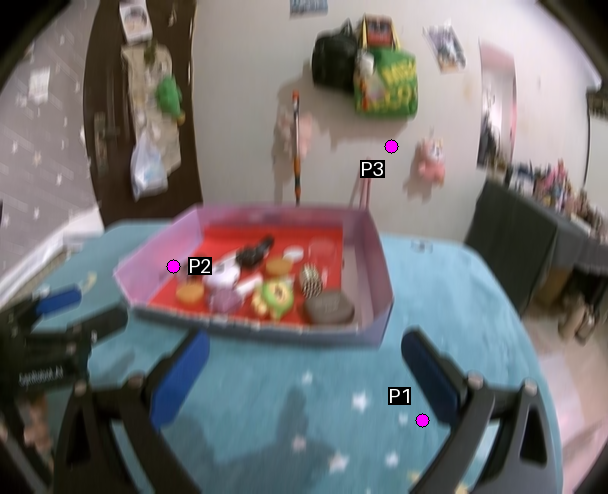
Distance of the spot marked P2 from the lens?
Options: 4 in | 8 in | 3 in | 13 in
13 in
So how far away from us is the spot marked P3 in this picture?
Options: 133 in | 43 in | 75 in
43 in
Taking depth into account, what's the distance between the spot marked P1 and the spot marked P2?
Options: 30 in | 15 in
15 in
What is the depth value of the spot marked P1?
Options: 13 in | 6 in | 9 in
6 in
